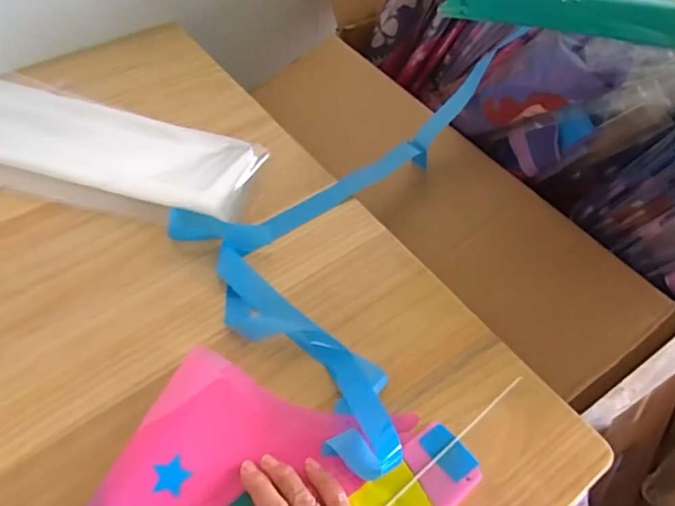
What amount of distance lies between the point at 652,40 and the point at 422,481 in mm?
374

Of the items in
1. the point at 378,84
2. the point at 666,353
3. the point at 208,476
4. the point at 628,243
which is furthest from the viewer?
the point at 666,353

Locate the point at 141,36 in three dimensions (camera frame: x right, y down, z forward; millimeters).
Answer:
(-285, -316, 756)

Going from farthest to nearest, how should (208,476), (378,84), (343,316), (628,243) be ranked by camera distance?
(378,84)
(628,243)
(343,316)
(208,476)

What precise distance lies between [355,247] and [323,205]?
2.65 inches

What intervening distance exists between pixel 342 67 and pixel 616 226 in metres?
0.44

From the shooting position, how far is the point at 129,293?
0.49 m

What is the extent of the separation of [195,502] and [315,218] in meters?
0.29

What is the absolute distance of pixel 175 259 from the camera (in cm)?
51.5

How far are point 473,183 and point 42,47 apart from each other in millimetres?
606

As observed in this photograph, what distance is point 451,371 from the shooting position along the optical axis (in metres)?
0.45

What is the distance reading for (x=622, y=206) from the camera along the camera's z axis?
549 mm

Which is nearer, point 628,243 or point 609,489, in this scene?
point 628,243

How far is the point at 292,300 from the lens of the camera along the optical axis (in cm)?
49.1

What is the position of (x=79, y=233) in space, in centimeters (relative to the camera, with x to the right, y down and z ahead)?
(-26.1, -2.0, 52.5)

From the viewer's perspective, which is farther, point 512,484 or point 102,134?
point 102,134

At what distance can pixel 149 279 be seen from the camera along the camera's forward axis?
501 millimetres

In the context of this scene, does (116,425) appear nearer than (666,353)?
Yes

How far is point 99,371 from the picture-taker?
44.0 cm

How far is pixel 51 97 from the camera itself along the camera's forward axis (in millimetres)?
640

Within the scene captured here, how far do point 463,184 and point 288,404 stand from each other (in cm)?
34.8

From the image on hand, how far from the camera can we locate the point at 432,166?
2.123 feet

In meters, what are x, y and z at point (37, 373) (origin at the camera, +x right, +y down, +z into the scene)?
(-0.252, 0.102, 0.438)
